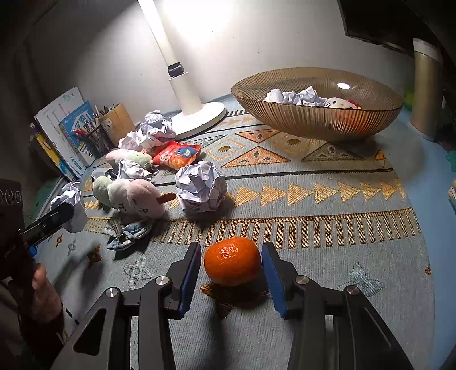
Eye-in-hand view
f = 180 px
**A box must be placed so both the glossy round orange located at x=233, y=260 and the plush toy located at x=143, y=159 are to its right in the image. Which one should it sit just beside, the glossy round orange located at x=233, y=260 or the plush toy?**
the plush toy

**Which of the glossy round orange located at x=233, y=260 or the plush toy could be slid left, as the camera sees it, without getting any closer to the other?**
the plush toy

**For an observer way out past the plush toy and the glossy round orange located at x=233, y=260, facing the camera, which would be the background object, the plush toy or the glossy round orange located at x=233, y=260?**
the glossy round orange

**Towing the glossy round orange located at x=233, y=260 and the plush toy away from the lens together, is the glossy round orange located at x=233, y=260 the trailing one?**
yes

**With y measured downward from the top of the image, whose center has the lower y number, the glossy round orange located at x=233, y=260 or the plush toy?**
the plush toy

